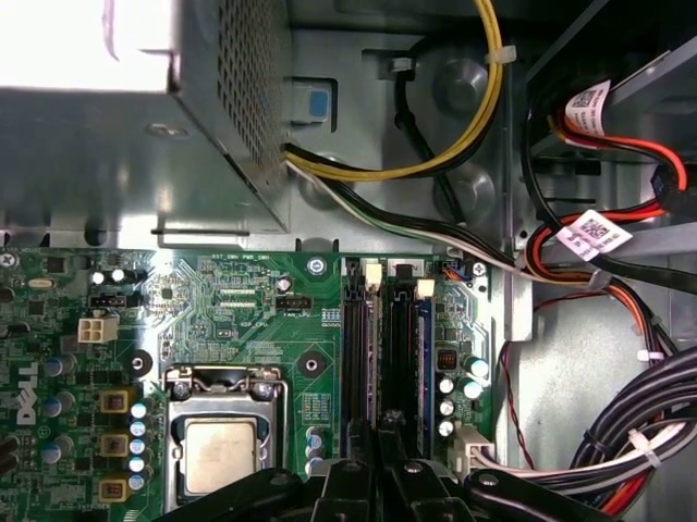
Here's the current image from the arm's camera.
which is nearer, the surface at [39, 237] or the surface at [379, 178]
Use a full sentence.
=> Weighing the surface at [39, 237] against the surface at [379, 178] for camera distance, the nearer is the surface at [379, 178].
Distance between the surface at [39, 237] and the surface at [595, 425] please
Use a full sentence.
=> The segment joining the surface at [39, 237] and the surface at [595, 425] has a length of 0.240 metres.
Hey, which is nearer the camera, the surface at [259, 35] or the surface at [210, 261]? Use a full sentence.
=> Between the surface at [210, 261] and the surface at [259, 35], the nearer to the camera turns out to be the surface at [259, 35].
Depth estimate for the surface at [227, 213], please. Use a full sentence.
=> The camera's distance to the surface at [227, 213] comes out to 0.142 metres.
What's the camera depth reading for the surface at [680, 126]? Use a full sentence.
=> The depth at the surface at [680, 126] is 0.159 metres.
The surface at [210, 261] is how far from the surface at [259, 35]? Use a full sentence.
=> The vector from the surface at [259, 35] to the surface at [210, 261] has a length of 0.104 metres.
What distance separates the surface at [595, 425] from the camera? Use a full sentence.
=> The photo places the surface at [595, 425] at a depth of 0.153 metres.
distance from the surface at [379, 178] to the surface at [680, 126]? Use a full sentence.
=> distance from the surface at [379, 178] to the surface at [680, 126] is roughly 0.113 metres
